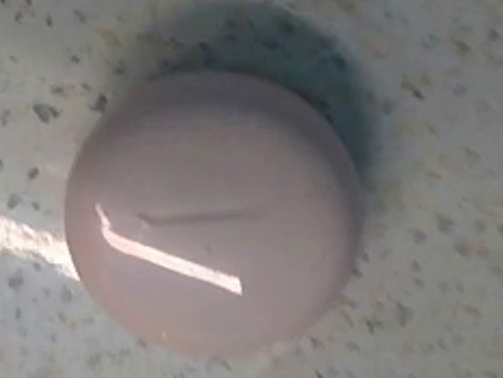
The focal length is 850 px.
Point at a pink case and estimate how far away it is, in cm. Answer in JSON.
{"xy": [210, 214], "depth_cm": 13.2}
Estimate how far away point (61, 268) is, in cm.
16.0
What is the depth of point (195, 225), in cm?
13.3
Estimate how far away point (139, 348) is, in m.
0.17
